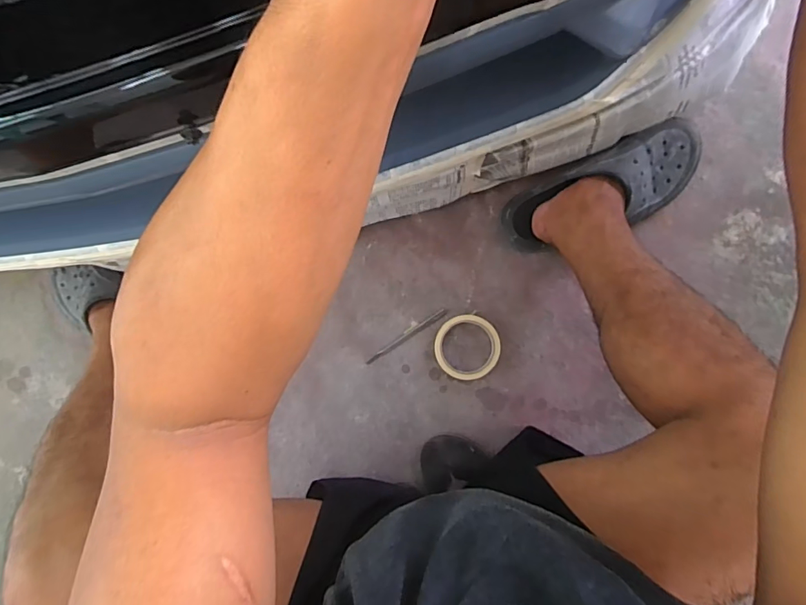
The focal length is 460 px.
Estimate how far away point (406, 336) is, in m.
0.704
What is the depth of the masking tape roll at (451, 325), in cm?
69.3
